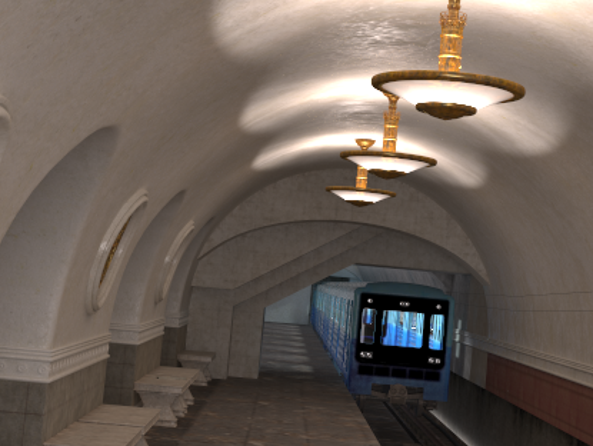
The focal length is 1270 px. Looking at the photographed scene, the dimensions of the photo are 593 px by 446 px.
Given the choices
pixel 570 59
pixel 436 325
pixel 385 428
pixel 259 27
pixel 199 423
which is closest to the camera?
pixel 259 27

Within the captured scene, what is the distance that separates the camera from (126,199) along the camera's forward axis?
11.1m

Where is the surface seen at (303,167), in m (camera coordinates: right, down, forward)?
(0.12, -0.94, 21.62)

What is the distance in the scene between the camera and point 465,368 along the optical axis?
26091 mm

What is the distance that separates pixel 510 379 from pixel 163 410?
7.09 metres

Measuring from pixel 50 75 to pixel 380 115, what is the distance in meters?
9.24

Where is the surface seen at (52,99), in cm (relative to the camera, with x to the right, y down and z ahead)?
(-129, -65, 667)

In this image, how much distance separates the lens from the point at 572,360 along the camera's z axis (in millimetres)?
16493

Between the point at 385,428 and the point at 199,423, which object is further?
the point at 385,428

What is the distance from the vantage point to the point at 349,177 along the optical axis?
2264cm

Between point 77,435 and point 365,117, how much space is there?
20.9ft

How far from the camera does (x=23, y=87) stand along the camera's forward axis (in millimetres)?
6061

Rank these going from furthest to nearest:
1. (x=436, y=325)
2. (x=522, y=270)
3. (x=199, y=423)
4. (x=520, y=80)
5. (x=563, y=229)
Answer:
1. (x=436, y=325)
2. (x=522, y=270)
3. (x=199, y=423)
4. (x=563, y=229)
5. (x=520, y=80)

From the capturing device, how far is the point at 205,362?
2228cm

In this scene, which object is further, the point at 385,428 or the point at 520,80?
the point at 385,428

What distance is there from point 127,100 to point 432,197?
1455 cm

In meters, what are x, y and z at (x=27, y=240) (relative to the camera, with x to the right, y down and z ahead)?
(-2.08, 0.13, 9.88)

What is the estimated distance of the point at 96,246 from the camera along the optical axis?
10.9 metres

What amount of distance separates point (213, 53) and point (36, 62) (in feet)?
9.96

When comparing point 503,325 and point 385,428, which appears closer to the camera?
point 503,325

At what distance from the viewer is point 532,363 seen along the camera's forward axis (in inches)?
754

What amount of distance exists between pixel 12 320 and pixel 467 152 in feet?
25.5

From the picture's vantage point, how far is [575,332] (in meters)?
16.4
